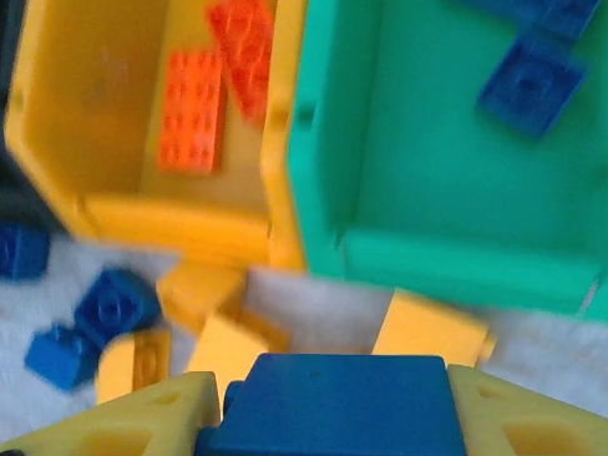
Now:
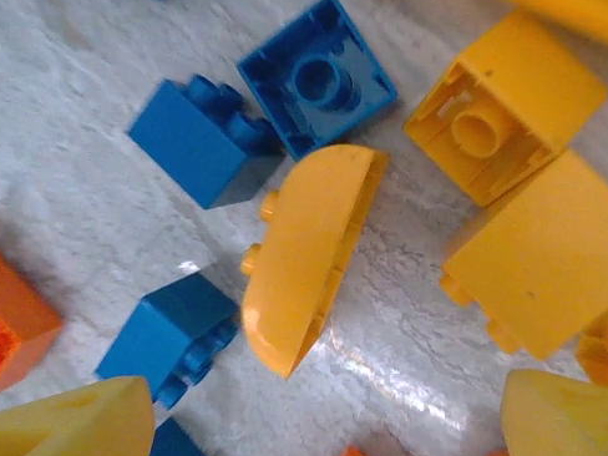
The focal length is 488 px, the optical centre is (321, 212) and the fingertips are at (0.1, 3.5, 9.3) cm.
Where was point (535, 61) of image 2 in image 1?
[198, 279]
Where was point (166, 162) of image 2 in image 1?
[43, 374]
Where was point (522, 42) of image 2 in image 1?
[192, 271]
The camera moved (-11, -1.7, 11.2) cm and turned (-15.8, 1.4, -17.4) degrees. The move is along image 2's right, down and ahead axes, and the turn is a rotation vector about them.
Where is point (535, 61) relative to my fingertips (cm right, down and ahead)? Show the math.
Match in image 1: (198, 279)
Lens distortion: small
With the camera's turn undone = (198, 279) rotated by (15.8, -1.4, 17.4) degrees = (190, 103)
Shift in x = 190 - 535 = -345 px
Pixels from centre = 190 - 321 = -131 px
Depth = (focal length * move right - pixels from centre * move ahead) / shift = (488 * (-11) - (-131) * 11.2) / (-345) = (-5368 - (-1467.2)) / (-345) = -3900.8 / (-345) = 11.3 cm
Right of the camera = (x - centre x) * depth / focal length = (535 - 321) * 11.3 / 488 = 5.0 cm
Down from the camera = (y - centre y) * depth / focal length = (61 - 212) * 11.3 / 488 = -3.5 cm
Offset = (right, down, depth) - fingertips = (5.0, -3.5, 11.3) - (0.1, 3.5, 9.3) = (4.9, -7.0, 2.0) cm
Between the fingers? no
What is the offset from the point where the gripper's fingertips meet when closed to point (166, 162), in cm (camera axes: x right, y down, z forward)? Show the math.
Match in image 1: (43, 374)
Lens distortion: small
With the camera's turn undone = (43, 374) rotated by (15.8, -1.4, 17.4) degrees = (20, 148)
Shift in x = 20 - 166 = -146 px
Pixels from centre = 20 - 321 = -301 px
Depth = (focal length * move right - pixels from centre * move ahead) / shift = (488 * (-11) - (-301) * 11.2) / (-146) = (-5368 - (-3371.2)) / (-146) = -1996.8 / (-146) = 13.7 cm
Right of the camera = (x - centre x) * depth / focal length = (166 - 321) * 13.7 / 488 = -4.4 cm
Down from the camera = (y - centre y) * depth / focal length = (162 - 212) * 13.7 / 488 = -1.4 cm
Offset = (right, down, depth) - fingertips = (-4.4, -1.4, 13.7) - (0.1, 3.5, 9.3) = (-4.5, -4.9, 4.4) cm
Between the fingers? no
